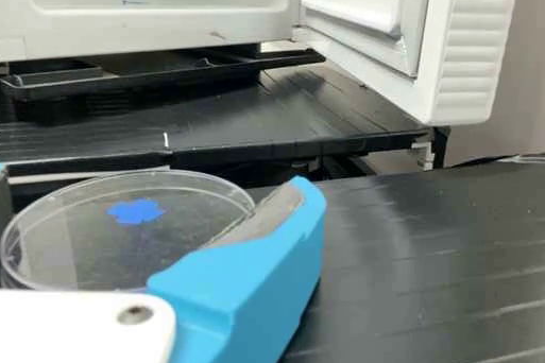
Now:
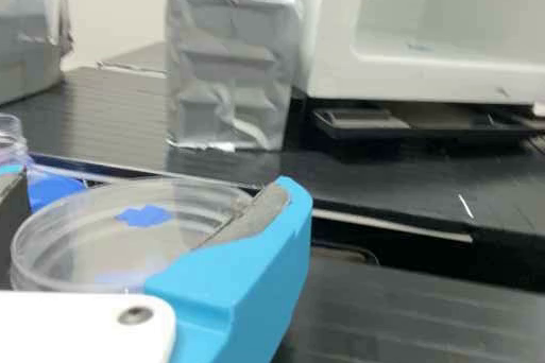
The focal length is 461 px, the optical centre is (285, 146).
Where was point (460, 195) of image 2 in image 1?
[165, 132]
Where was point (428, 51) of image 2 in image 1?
[142, 4]
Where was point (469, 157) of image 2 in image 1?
[190, 99]
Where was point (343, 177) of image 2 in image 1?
[40, 140]
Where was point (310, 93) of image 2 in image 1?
out of view
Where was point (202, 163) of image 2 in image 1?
out of view
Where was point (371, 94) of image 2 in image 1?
[71, 52]
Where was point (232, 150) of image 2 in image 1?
out of view
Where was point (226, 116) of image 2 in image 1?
out of view
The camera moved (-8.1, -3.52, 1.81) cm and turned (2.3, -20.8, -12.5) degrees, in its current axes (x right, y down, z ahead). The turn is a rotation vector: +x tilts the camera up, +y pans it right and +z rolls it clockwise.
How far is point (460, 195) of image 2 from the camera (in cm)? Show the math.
Same point in image 1: (165, 132)
Lens distortion: small
Corrected for the turn = (165, 132) rotated by (-2.3, 20.8, 12.5) degrees = (338, 144)
Parallax in x = 338 − 460 = -122 px
Pixels from centre = 338 − 285 = 53 px
Depth = (focal length × move right − pixels from centre × move ahead) / parallax = (461 × (-8.1) − 53 × 1.81) / (-122) = (-3734.1 − 95.93) / (-122) = -3830.03 / (-122) = 31.4 cm
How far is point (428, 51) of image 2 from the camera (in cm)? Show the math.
Same point in image 1: (142, 4)
Lens distortion: small
Corrected for the turn = (142, 4) rotated by (-2.3, 20.8, 12.5) degrees = (343, 20)
Parallax in x = 343 − 428 = -85 px
Pixels from centre = 343 − 285 = 58 px
Depth = (focal length × move right − pixels from centre × move ahead) / parallax = (461 × (-8.1) − 58 × 1.81) / (-85) = (-3734.1 − 104.98) / (-85) = -3839.08 / (-85) = 45.2 cm
